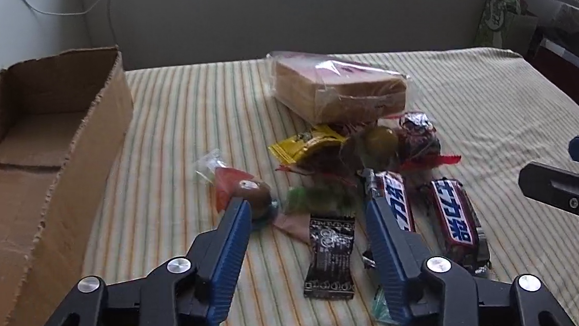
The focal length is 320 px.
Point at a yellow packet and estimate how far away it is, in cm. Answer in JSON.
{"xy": [302, 145], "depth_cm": 20.5}
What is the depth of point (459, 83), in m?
0.360
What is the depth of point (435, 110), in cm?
31.3
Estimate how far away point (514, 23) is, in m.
0.777
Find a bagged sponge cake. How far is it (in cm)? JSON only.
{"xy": [324, 89], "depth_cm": 21.9}
